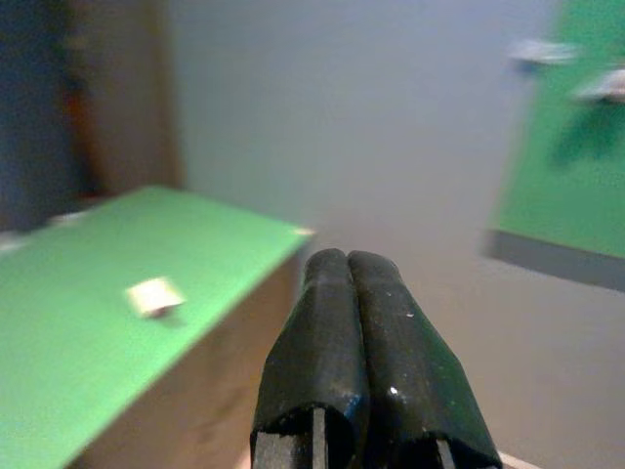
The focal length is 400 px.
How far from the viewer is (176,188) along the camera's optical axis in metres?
0.91

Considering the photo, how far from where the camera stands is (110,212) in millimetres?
816

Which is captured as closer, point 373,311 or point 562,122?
point 373,311

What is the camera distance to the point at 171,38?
76.4 centimetres

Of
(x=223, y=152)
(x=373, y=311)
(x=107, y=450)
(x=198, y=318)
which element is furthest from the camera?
(x=223, y=152)

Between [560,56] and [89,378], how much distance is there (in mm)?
699

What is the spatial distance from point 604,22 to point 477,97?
15.6 cm

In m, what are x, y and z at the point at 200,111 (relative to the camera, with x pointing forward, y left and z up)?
(0.801, 0.230, 0.249)

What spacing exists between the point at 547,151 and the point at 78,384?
26.47 inches

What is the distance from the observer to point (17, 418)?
42.9cm

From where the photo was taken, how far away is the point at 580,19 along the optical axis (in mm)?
469

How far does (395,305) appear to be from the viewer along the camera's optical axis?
69mm

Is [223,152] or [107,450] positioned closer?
[107,450]

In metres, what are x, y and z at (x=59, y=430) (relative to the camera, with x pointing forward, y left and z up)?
(0.421, 0.271, -0.207)

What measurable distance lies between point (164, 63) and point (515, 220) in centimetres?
79.3

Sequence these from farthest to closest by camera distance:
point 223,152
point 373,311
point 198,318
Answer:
point 223,152 → point 198,318 → point 373,311

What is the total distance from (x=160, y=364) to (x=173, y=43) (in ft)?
1.98

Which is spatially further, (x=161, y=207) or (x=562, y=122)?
(x=161, y=207)

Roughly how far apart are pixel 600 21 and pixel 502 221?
0.923 feet

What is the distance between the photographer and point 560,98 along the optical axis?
0.51 m

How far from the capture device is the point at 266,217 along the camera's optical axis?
832 millimetres

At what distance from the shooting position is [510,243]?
2.083ft

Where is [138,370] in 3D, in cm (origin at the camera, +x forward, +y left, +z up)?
(48.9, 21.7, -16.7)
